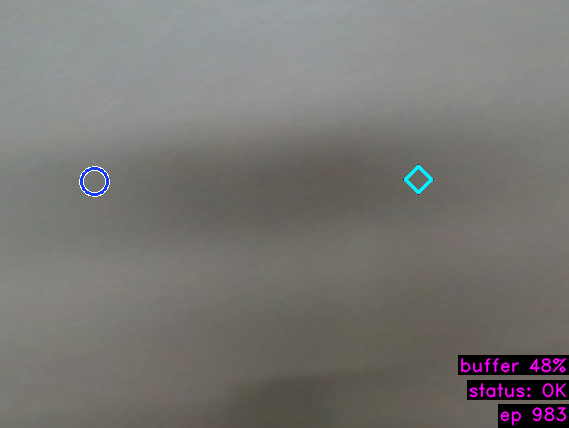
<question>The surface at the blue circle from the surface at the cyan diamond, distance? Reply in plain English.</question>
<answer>About 9.5 centimeters, straight-line.</answer>
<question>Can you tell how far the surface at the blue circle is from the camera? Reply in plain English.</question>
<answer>Depth: 24.0 centimeters.</answer>
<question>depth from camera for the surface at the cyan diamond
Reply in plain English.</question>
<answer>About 23.9 centimeters.</answer>
